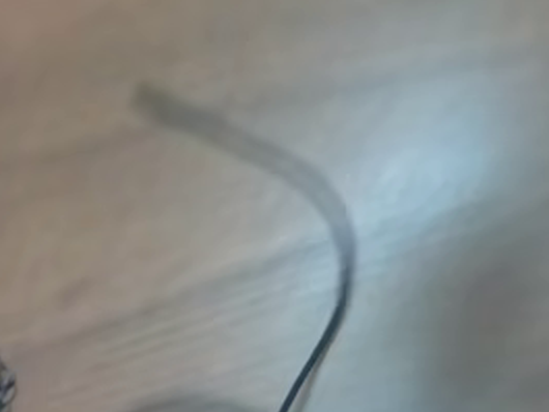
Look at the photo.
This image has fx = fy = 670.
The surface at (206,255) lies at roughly 43 cm from the camera.
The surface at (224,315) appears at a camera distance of 43 cm.
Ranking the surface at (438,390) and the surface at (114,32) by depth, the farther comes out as the surface at (114,32).
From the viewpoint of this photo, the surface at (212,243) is 43 cm away.
